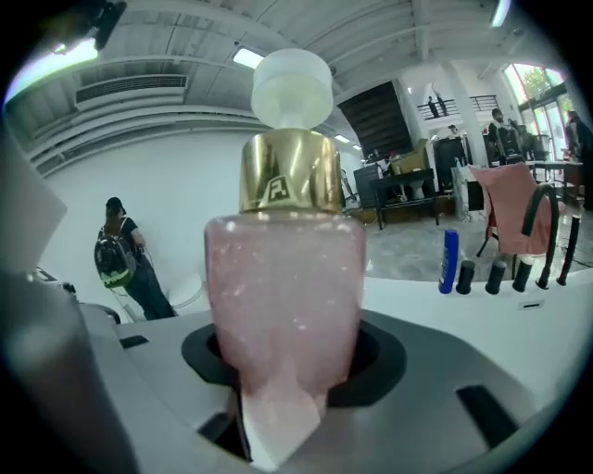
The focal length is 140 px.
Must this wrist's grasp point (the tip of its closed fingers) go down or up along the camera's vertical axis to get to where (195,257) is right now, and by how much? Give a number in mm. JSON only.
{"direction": "down", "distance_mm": 256}

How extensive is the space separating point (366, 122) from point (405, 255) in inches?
135.61

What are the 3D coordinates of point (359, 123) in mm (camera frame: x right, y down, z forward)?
(1609, -2874, 2844)

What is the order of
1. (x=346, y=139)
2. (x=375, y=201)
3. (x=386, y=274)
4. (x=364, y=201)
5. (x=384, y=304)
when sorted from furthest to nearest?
(x=346, y=139)
(x=364, y=201)
(x=375, y=201)
(x=386, y=274)
(x=384, y=304)

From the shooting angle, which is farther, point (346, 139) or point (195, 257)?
point (346, 139)

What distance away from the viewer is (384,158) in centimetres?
289.0

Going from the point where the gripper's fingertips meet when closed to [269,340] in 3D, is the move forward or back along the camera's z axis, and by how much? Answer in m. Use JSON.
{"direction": "back", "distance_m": 0.056}

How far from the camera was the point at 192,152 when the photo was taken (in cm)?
165.1

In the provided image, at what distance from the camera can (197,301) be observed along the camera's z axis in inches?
42.05

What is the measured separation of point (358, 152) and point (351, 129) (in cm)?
295.2

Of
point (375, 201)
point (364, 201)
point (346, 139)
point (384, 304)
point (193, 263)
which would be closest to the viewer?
point (384, 304)

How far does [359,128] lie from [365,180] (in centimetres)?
177.0

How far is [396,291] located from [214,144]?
284.9 centimetres

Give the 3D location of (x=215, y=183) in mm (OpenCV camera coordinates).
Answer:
(-1274, -807, 1928)

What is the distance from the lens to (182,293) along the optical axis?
3.647 feet

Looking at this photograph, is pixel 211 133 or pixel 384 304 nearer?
pixel 384 304

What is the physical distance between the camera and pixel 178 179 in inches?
60.06

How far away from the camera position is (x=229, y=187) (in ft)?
6.88

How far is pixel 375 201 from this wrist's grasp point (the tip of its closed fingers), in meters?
2.52

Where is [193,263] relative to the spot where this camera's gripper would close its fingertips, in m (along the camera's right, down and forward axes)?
(-1.415, 0.330, 1.532)

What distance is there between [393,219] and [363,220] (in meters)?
0.61

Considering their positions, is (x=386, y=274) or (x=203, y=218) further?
(x=203, y=218)

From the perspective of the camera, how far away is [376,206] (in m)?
2.18

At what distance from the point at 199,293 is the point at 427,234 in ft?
9.38

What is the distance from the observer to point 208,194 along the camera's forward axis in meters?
1.85

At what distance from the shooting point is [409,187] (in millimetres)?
2299

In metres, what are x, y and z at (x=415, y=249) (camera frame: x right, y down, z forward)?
(1.433, 0.171, 1.394)
